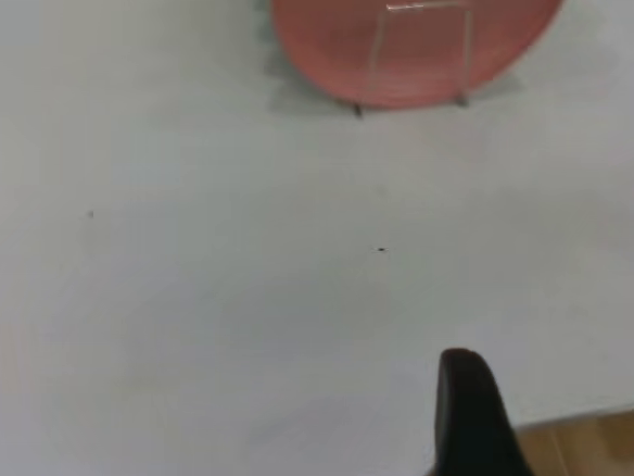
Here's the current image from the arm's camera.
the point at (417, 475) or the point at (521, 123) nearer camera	The point at (417, 475)
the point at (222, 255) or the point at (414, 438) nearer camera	The point at (414, 438)
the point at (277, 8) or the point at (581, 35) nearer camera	The point at (277, 8)
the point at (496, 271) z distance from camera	46 centimetres
